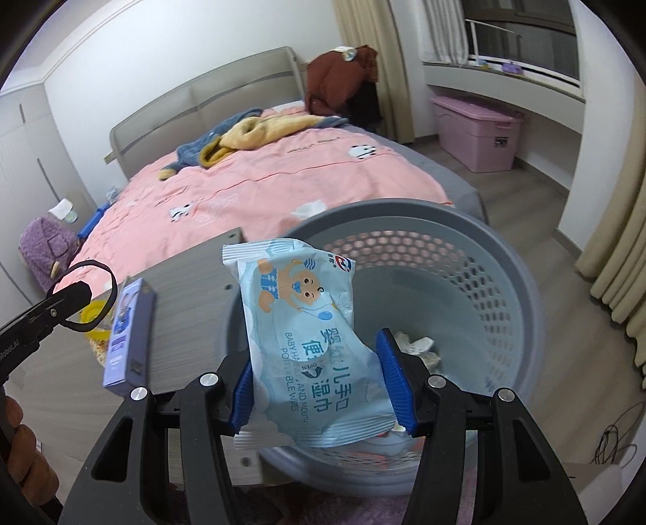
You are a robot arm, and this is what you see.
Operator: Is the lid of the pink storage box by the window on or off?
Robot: On, it's shut
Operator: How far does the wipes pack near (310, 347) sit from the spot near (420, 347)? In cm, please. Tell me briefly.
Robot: roughly 30.2 cm
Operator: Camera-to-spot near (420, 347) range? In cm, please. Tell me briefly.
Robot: Roughly 34.2 cm.
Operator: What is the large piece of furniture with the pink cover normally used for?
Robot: Sleeping on
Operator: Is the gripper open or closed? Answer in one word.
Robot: Closed
